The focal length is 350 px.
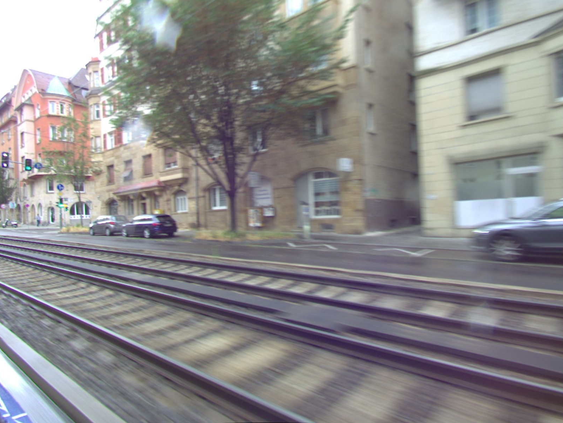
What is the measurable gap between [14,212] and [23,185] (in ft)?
20.0

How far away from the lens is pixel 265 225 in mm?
21092

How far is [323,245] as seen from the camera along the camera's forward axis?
1489cm

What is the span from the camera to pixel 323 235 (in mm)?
17944

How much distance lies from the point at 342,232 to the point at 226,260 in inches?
338

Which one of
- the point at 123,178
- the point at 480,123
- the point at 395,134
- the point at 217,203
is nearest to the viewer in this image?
the point at 480,123

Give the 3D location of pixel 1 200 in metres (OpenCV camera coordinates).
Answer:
(-38.10, -1.53, 46.48)

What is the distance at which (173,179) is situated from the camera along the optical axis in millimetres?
25917

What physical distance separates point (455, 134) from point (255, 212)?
1137 centimetres

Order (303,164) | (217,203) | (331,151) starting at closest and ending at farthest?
(331,151)
(303,164)
(217,203)

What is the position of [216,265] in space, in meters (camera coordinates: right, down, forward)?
(-1.79, 1.45, 9.54)

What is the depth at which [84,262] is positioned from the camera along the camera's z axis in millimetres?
11678

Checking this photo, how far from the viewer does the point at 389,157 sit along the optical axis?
20.2 metres

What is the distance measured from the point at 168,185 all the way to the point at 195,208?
355 centimetres

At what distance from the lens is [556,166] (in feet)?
40.8

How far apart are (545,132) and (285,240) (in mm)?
10386

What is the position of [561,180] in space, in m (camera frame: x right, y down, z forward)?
(9.57, -1.04, 12.37)

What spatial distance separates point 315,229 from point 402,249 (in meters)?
6.56

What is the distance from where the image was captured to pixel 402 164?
846 inches

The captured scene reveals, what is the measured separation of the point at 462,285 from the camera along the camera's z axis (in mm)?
14309

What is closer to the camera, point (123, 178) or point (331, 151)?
point (331, 151)

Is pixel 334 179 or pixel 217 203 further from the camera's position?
pixel 217 203

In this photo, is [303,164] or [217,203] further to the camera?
[217,203]
